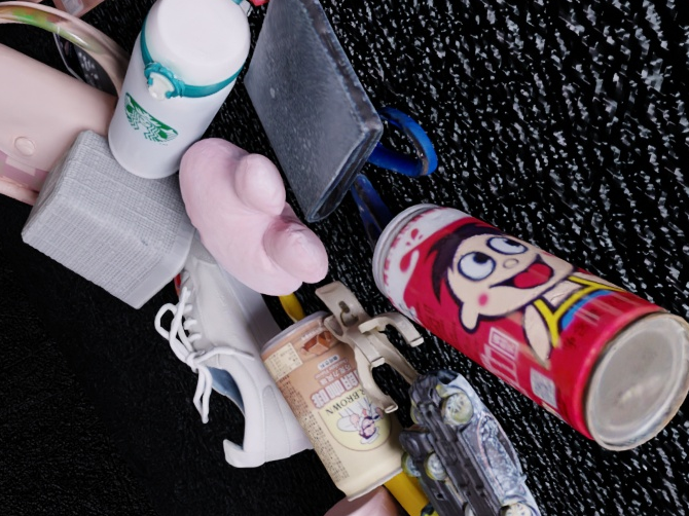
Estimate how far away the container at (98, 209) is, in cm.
76.3
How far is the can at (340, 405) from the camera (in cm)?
63.3
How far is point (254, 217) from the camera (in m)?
0.59
